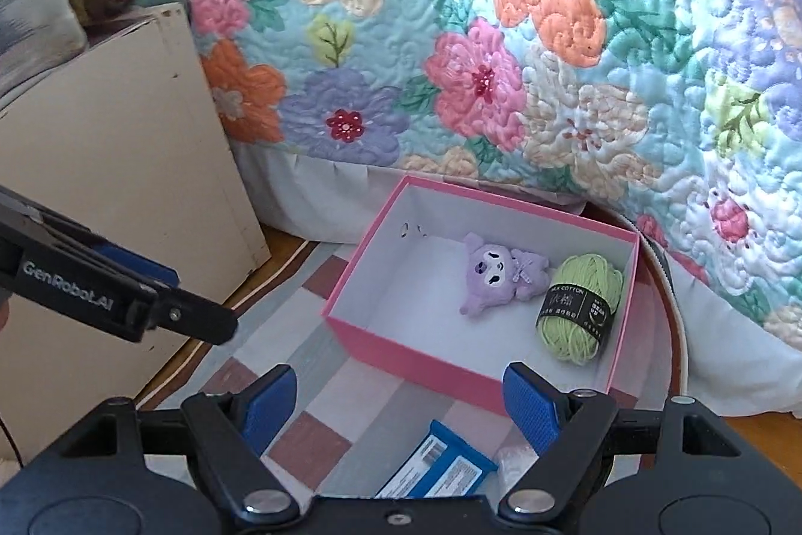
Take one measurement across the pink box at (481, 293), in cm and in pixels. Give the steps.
Physical size ~ 22.5 cm
Edge pixels: (453, 397), (508, 197)
Size in pixels = sqrt((508 - 453)**2 + (397 - 197)**2) = 207 px
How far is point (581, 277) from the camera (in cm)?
44.6
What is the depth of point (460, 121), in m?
0.51
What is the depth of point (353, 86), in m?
0.50
